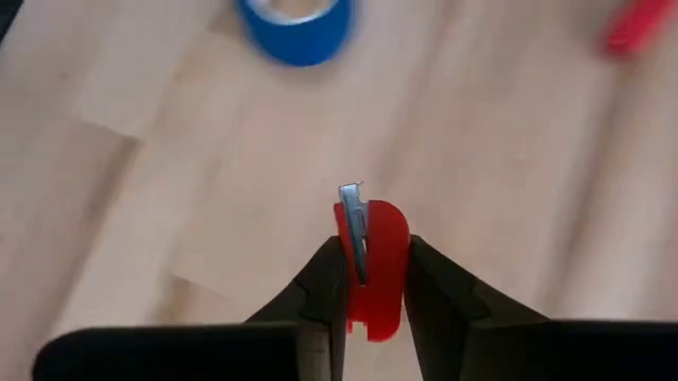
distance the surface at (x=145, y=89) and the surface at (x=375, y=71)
Roughly 12.9 centimetres in a straight line.

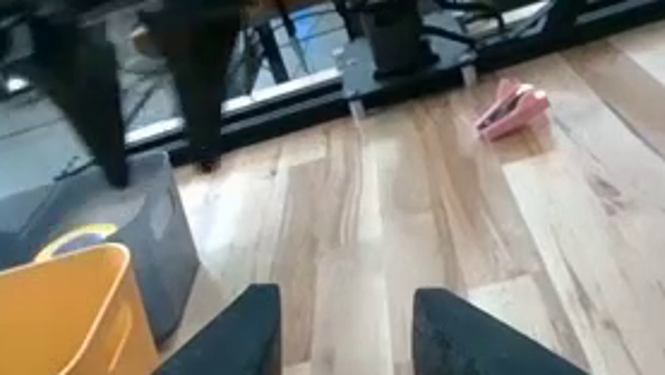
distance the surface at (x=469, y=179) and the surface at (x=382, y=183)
Roughly 7.2 centimetres in a straight line.

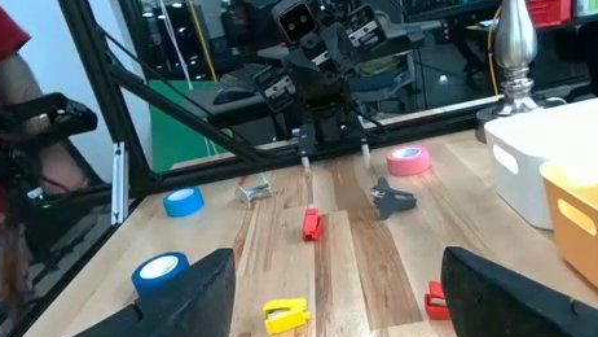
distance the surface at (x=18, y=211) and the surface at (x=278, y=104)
Roughly 59.3 centimetres in a straight line.

